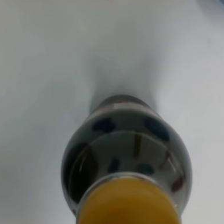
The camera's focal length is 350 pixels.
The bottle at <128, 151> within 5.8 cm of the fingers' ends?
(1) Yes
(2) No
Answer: (1) Yes
